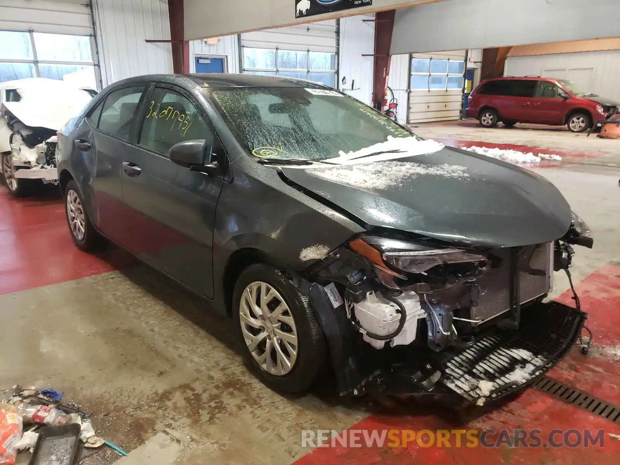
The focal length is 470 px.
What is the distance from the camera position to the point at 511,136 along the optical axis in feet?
42.0

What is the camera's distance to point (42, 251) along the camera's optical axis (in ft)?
14.1

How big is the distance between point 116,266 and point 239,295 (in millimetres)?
2040

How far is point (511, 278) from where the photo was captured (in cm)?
213

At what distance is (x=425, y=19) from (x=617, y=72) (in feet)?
25.9

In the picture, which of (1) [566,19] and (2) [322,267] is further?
(1) [566,19]

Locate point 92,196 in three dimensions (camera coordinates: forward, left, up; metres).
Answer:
(3.59, 1.67, 0.28)

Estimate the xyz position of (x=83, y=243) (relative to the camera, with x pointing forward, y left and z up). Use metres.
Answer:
(4.18, 2.03, -0.10)

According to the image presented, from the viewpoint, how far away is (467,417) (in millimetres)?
2152

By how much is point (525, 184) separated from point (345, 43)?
14.5 metres

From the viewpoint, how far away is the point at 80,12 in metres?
10.5

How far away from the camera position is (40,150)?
590 cm

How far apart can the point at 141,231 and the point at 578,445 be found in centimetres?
262

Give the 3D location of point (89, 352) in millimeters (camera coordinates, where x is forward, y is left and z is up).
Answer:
(2684, 1264, -686)

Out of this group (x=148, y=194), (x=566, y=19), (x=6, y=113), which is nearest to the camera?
(x=148, y=194)

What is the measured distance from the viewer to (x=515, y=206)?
2.08 metres

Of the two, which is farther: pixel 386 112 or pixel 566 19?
pixel 386 112

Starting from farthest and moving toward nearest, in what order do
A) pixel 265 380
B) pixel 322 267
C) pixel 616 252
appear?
1. pixel 616 252
2. pixel 265 380
3. pixel 322 267

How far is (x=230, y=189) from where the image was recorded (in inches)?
89.1

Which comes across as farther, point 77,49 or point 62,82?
point 77,49

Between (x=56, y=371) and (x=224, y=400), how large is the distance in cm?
98

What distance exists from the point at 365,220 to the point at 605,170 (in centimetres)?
805

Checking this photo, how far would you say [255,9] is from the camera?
30.9 feet
